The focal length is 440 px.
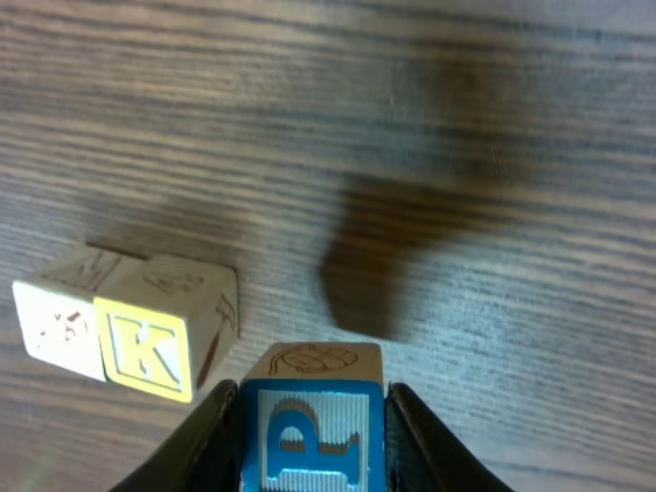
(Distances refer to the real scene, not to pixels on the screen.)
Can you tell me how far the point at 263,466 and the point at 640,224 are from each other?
99mm

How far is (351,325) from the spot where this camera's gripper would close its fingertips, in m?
0.044

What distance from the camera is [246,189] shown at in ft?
0.418

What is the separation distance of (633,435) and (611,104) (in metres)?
0.091

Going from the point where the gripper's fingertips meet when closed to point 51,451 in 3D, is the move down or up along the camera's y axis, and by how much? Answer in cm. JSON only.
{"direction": "down", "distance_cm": 6.9}

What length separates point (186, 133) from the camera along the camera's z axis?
0.126 m

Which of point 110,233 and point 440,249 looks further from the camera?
point 110,233

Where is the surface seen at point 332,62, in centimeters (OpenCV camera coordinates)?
(0.1, -4.5, 10.7)

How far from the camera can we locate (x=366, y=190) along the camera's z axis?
11.8cm

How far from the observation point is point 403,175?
11.4 cm

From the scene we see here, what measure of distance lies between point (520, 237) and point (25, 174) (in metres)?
0.158

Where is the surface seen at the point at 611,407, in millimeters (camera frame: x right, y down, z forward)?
(78, 45, 124)

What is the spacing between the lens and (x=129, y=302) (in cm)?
11.9

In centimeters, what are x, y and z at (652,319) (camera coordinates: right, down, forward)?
(8.0, 1.8, 11.1)

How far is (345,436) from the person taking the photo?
0.086 m

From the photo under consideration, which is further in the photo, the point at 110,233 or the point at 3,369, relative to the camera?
the point at 3,369

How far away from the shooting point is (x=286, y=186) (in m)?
0.124

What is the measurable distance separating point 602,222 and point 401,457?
0.072 m

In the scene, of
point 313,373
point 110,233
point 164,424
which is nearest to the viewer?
point 313,373

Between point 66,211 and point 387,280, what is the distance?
0.112 m

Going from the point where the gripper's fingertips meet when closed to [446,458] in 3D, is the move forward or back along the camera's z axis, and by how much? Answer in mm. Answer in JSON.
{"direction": "back", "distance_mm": 32}

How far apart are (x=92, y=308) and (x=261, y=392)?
0.212ft

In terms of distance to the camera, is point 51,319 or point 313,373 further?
point 51,319

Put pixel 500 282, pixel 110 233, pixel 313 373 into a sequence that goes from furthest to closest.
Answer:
1. pixel 110 233
2. pixel 500 282
3. pixel 313 373

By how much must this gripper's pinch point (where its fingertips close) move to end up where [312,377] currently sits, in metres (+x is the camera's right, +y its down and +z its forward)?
(0.000, -0.008, -0.006)

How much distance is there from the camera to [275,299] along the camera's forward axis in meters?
0.141

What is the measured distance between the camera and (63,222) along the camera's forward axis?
15.3 cm
